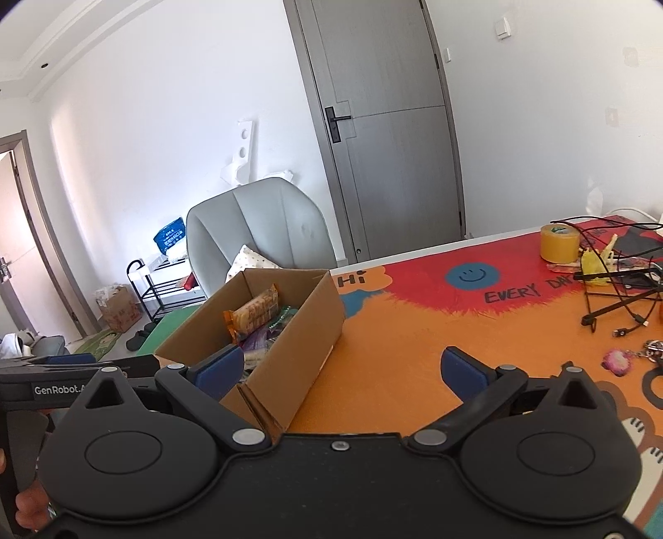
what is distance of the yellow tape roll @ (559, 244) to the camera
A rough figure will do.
Around 43 centimetres.
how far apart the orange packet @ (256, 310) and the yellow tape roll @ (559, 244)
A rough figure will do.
50 centimetres or so.
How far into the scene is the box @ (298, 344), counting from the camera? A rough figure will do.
Depth: 32 centimetres.
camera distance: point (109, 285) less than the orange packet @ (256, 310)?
No
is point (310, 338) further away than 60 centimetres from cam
No
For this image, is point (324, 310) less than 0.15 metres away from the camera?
No
